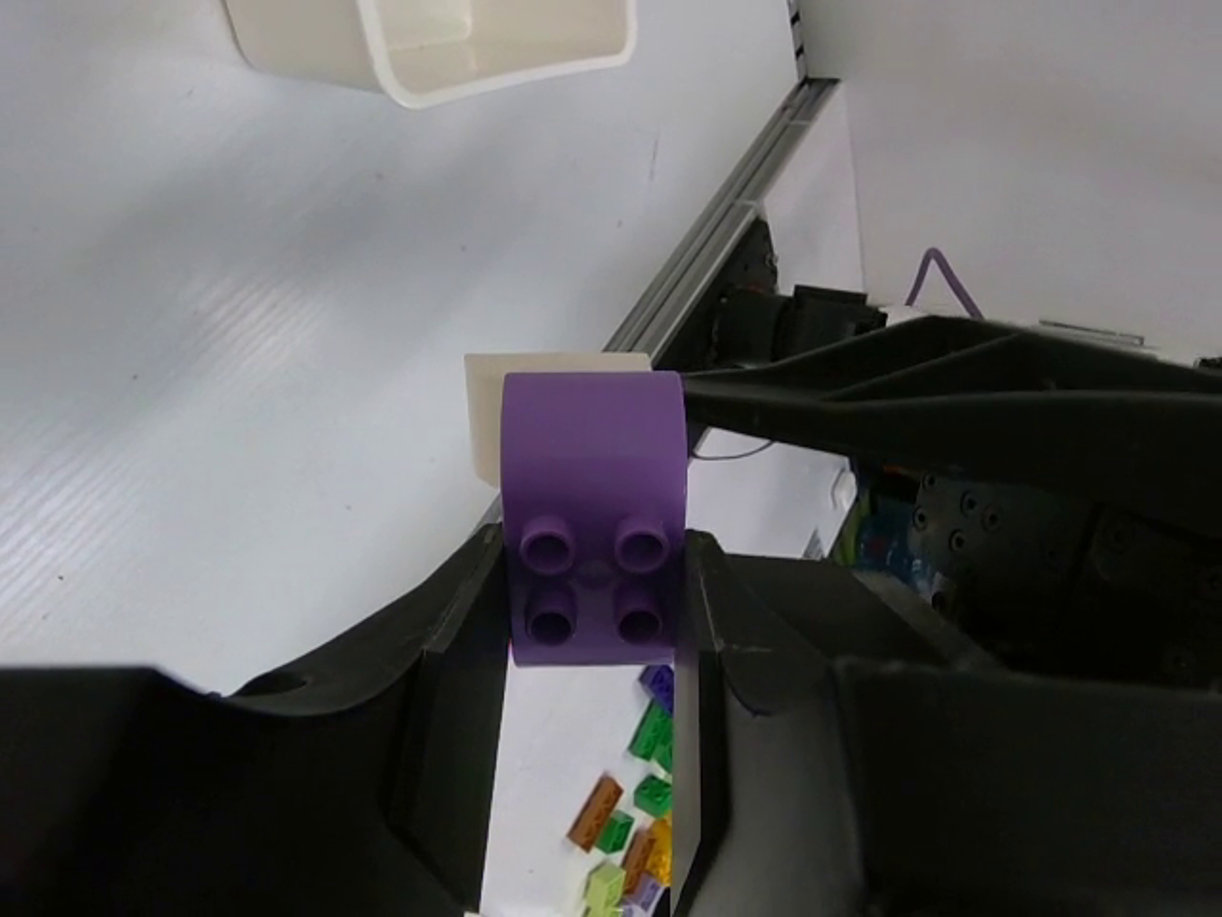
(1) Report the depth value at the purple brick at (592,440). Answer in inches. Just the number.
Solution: 5.0
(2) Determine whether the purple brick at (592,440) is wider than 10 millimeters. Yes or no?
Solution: Yes.
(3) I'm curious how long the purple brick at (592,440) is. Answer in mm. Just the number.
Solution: 53
